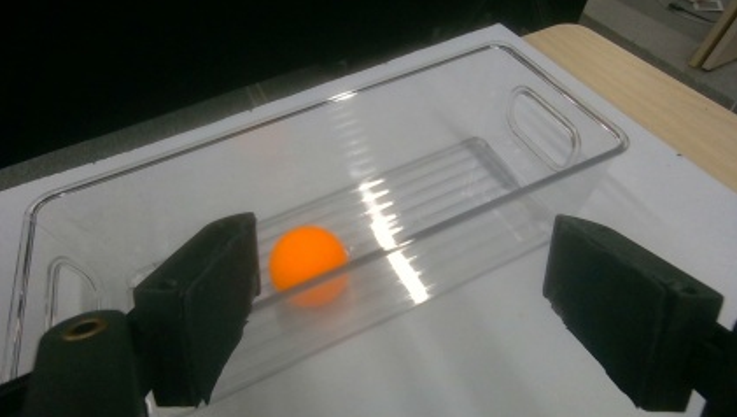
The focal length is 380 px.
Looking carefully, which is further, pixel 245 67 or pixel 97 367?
pixel 245 67

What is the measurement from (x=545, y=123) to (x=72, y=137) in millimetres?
1424

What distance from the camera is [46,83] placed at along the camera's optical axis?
1031mm

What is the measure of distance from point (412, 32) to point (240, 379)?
1440mm

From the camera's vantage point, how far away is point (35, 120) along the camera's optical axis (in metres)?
1.098

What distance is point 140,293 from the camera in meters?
0.062

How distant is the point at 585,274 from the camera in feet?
0.271

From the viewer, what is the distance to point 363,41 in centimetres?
135.8

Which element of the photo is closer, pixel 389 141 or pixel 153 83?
pixel 389 141

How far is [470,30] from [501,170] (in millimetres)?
1261

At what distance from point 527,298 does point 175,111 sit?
4.404 ft

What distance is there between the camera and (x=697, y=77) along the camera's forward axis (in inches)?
51.72

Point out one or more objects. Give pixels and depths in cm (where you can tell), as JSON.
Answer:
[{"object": "long clear plastic tray", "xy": [568, 130]}, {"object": "orange ball", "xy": [308, 256], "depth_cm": 18.4}]

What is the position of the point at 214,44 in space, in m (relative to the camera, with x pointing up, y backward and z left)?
(0.492, -1.136, 0.463)

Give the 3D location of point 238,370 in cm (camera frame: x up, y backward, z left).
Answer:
(-8.2, -19.1, 6.5)

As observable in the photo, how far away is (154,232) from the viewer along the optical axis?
8.60 inches

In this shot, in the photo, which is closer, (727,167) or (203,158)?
(203,158)

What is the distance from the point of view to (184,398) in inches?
2.64
